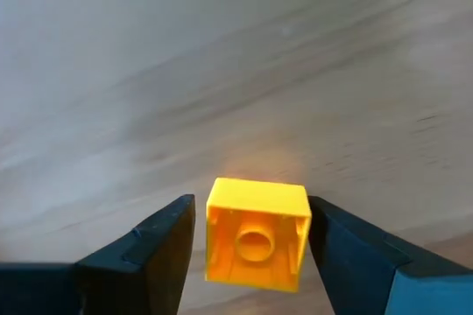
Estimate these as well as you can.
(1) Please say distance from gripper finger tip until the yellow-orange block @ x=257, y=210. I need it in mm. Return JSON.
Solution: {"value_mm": 22}
